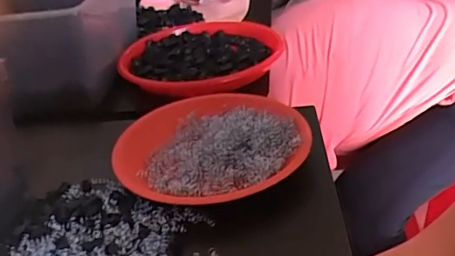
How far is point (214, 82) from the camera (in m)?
0.731
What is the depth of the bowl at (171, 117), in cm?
49.9
